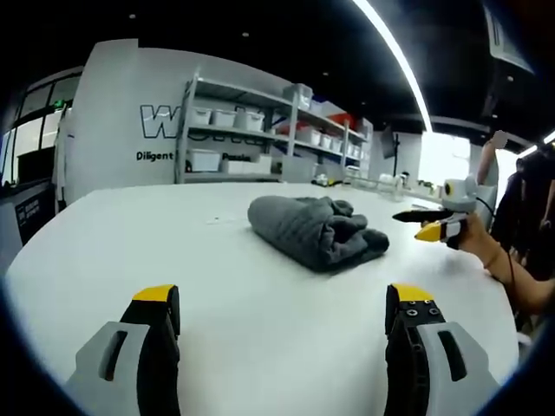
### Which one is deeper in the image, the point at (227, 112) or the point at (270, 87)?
point at (270, 87)

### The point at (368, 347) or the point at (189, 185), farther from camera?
point at (189, 185)

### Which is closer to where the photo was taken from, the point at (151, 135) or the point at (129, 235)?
point at (129, 235)

